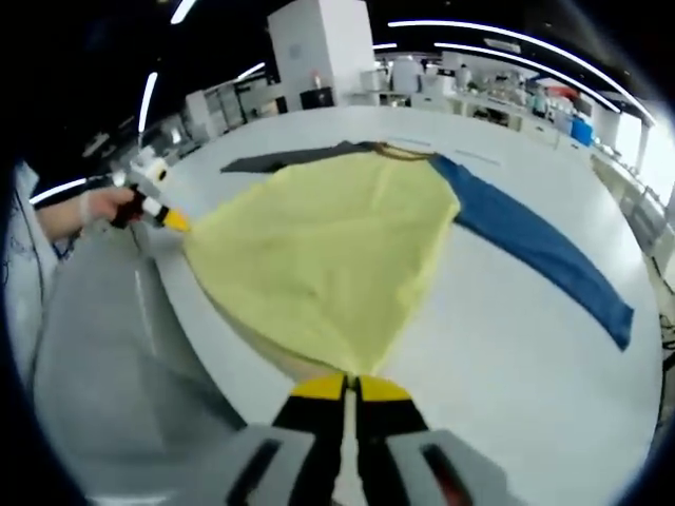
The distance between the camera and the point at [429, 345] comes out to 15.4 cm.
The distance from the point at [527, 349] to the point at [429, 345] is 9.0 cm.
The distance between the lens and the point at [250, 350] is 17.4 cm.
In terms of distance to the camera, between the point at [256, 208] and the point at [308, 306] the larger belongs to the point at [256, 208].
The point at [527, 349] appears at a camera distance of 12.9 cm.
